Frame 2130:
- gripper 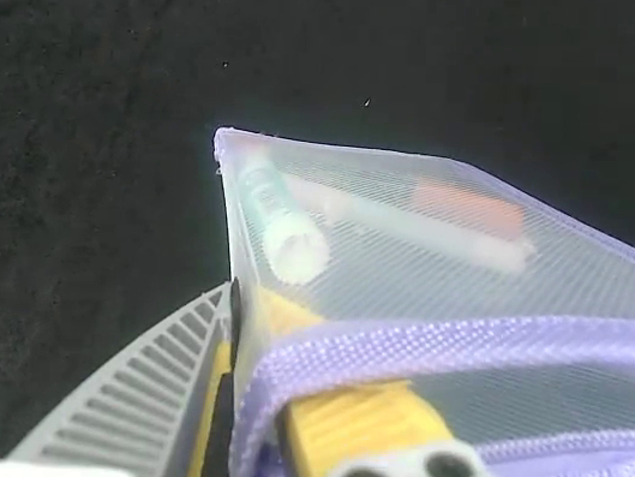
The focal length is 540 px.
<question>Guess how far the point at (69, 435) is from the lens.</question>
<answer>Maybe 8.8 cm.</answer>
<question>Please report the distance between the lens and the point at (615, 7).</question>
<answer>Roughly 33.1 cm from the viewpoint.</answer>
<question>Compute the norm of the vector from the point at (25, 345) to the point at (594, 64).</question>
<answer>It's about 35.9 cm.</answer>
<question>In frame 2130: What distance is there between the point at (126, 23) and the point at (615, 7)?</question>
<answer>Best guess: 29.1 cm.</answer>
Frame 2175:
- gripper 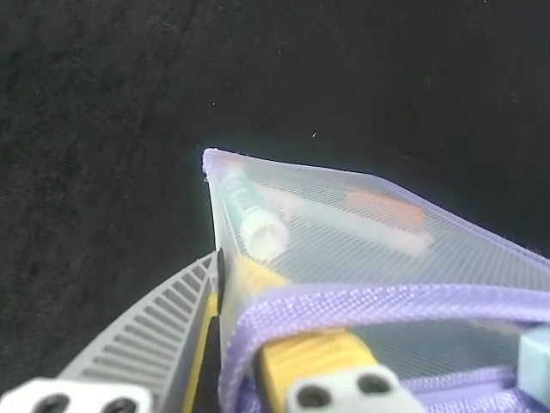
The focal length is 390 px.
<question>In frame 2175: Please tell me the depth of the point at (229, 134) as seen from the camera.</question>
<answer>Somewhere near 29.8 cm.</answer>
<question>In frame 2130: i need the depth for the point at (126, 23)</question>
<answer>29.3 cm from the camera.</answer>
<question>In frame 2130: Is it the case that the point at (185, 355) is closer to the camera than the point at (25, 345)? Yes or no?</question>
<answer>Yes</answer>
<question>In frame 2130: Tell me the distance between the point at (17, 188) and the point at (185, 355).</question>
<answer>Looks like 21.7 cm.</answer>
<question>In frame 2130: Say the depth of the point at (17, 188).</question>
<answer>It's about 28.0 cm away.</answer>
